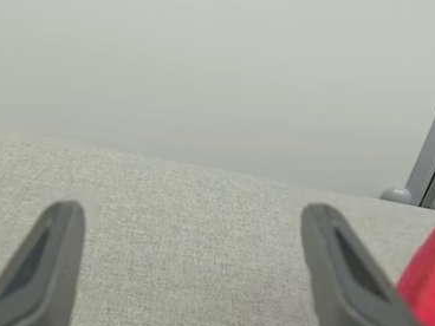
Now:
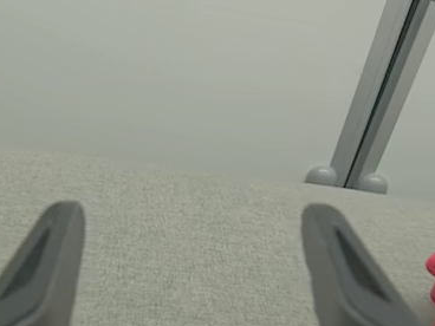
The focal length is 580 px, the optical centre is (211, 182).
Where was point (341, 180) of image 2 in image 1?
[415, 200]
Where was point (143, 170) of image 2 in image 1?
[238, 179]
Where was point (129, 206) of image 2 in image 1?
[228, 211]
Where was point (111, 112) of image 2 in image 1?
[195, 124]
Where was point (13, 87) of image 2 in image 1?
[106, 96]
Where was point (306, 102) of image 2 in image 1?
[386, 122]
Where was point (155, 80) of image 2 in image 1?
[239, 95]
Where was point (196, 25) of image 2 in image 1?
[283, 43]
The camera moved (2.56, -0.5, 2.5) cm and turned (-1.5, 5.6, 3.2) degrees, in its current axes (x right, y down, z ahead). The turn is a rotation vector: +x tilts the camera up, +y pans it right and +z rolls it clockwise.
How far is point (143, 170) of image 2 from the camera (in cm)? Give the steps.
In image 1: (238, 179)
Lens distortion: small
With the camera's turn undone = (238, 179) rotated by (1.5, -5.6, -3.2) degrees = (181, 164)
Disparity in x = 181 - 143 = 38 px
Pixels from centre = 181 - 211 = -30 px
Depth = (focal length * move right - pixels from centre * move ahead) / disparity = (580 * 2.56 - (-30) * 2.5) / 38 = (1484.8 - (-75)) / 38 = 1559.8 / 38 = 41.0 cm
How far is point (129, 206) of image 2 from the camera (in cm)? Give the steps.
In image 1: (228, 211)
Lens distortion: small
With the camera's turn undone = (228, 211) rotated by (1.5, -5.6, -3.2) degrees = (172, 196)
Disparity in x = 172 - 129 = 43 px
Pixels from centre = 172 - 211 = -39 px
Depth = (focal length * move right - pixels from centre * move ahead) / disparity = (580 * 2.56 - (-39) * 2.5) / 43 = (1484.8 - (-97.5)) / 43 = 1582.3 / 43 = 36.8 cm
